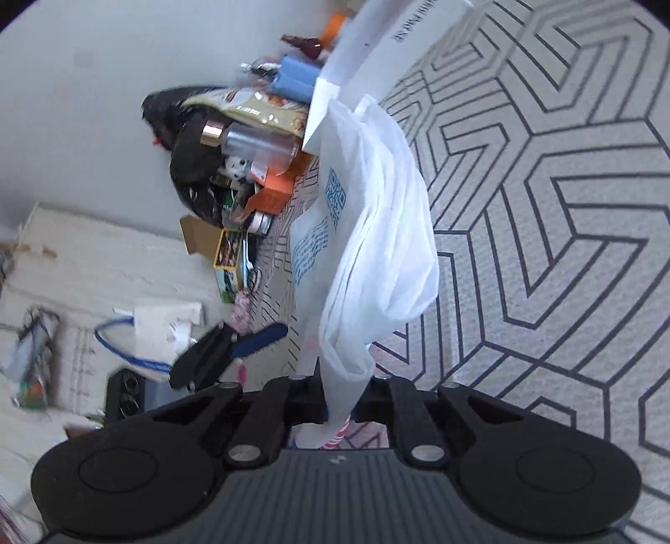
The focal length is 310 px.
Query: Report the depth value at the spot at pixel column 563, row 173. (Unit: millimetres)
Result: 105
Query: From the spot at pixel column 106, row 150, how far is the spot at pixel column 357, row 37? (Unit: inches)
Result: 32.3
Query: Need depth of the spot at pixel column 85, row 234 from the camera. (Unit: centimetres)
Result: 98.9
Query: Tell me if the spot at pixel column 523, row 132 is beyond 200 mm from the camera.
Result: nope
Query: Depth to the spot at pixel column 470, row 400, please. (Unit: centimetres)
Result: 7.6
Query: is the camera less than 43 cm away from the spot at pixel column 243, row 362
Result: nope
